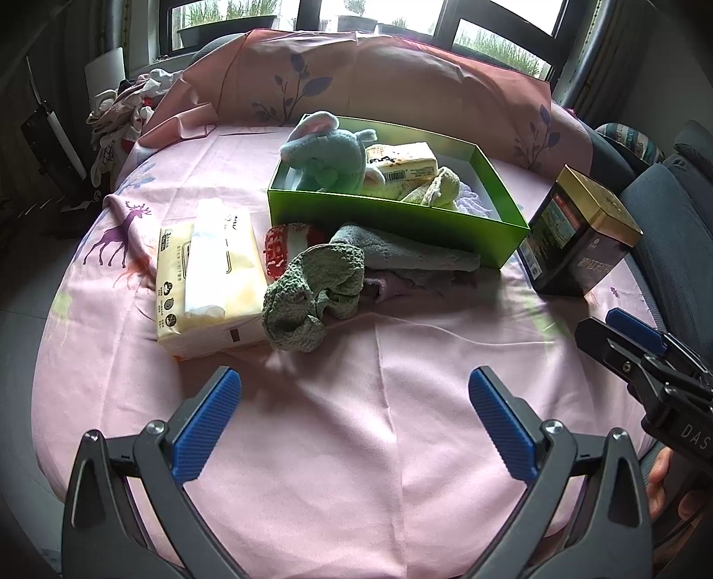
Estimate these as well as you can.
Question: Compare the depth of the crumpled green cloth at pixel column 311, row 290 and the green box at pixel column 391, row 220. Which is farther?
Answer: I'd go with the green box.

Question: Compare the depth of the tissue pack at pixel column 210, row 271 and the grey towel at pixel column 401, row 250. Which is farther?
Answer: I'd go with the grey towel.

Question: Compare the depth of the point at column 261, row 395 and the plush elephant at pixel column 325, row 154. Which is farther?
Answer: I'd go with the plush elephant at pixel column 325, row 154.

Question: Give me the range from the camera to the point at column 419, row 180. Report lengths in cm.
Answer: Roughly 28.2 centimeters from the viewpoint.

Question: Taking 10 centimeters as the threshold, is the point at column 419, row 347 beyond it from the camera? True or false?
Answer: true

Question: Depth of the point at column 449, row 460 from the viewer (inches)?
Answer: Depth: 6.9 inches.

